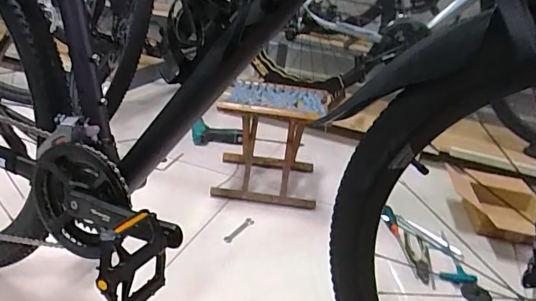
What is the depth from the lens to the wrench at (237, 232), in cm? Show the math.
Edge pixels: (224, 242), (252, 218)
True span across the line of sight: about 9.5 cm
Apparent span = sqrt((252 - 224)^2 + (242 - 218)^2) = 37 px
Focal length: about 430 px
Depth = focal length * true span / apparent span = 430 * 9.5 / 37 = 110.4 cm
